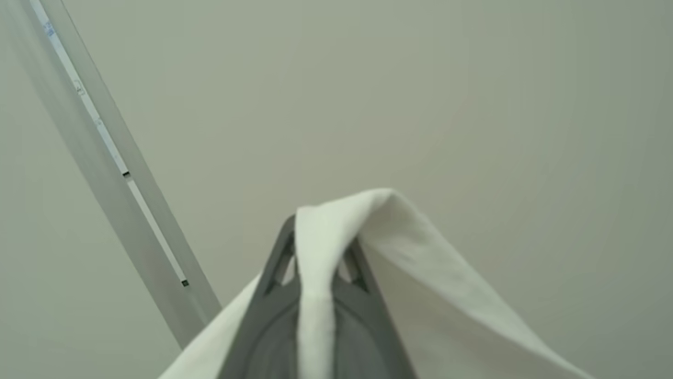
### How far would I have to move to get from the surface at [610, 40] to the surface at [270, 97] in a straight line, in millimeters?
310 mm

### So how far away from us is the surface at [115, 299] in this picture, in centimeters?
54.8 cm

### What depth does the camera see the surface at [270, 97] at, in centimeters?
46.8 cm

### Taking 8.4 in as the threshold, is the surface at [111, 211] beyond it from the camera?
Yes

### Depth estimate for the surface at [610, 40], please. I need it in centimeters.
40.5 cm

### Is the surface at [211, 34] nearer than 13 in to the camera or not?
No

